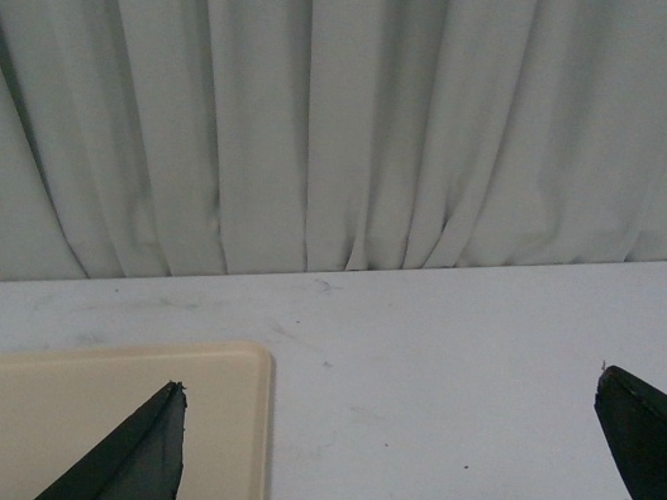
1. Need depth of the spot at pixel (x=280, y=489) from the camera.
Estimated at 37.3 centimetres.
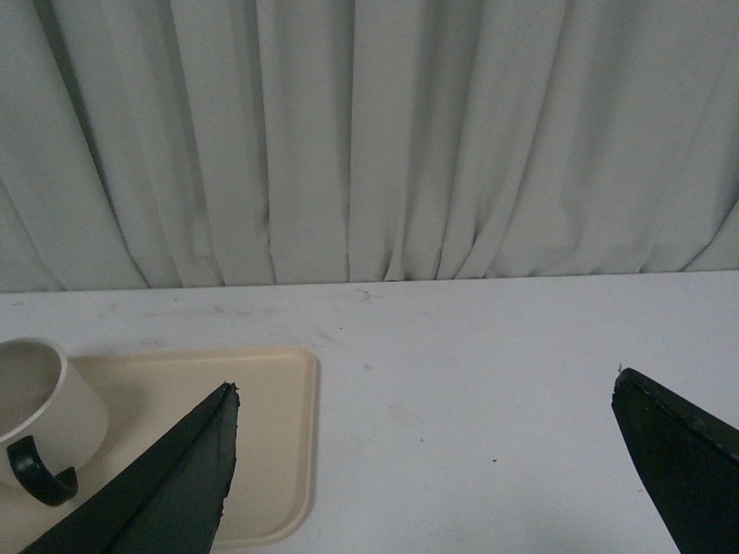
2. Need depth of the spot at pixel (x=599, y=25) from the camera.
Estimated at 46.6 centimetres.
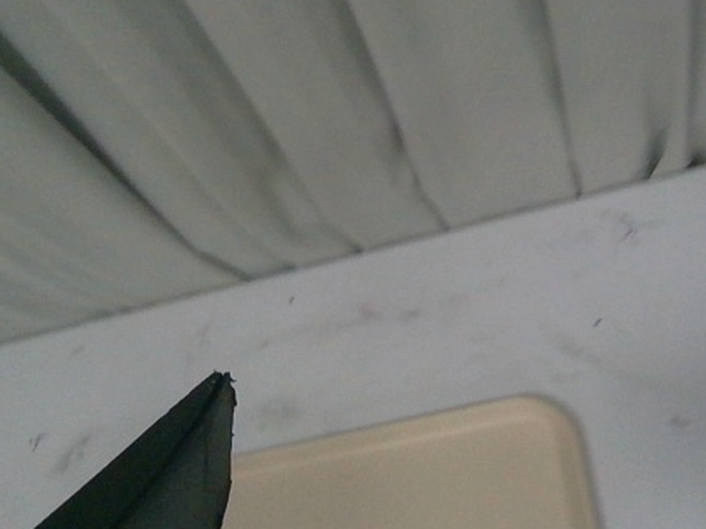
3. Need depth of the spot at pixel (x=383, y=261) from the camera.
Estimated at 51.6 centimetres.
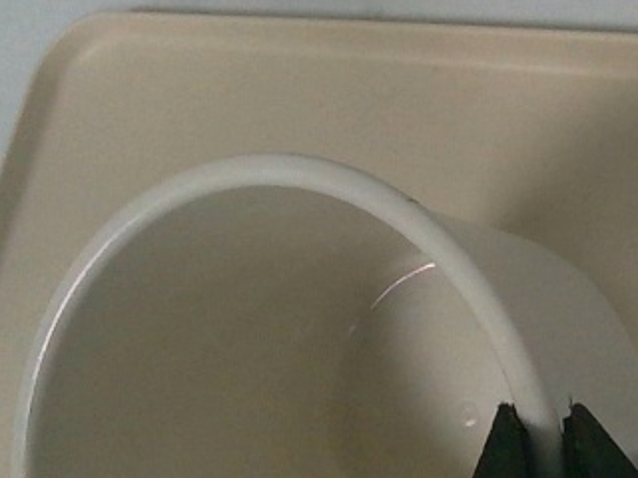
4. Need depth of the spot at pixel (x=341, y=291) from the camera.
Estimated at 18.1 centimetres.
